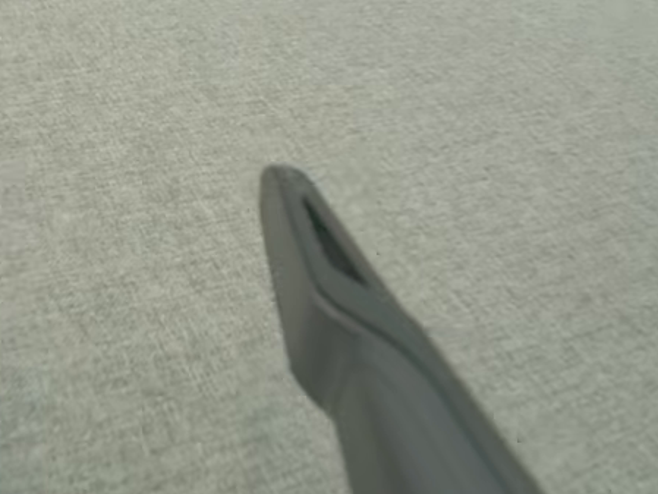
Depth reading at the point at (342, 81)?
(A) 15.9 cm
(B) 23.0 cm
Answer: (B) 23.0 cm
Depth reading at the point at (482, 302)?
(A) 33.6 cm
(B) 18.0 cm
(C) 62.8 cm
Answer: (B) 18.0 cm
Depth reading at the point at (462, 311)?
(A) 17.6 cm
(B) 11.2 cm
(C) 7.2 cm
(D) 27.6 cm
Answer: (A) 17.6 cm
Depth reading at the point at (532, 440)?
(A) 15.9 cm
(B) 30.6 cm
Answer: (A) 15.9 cm
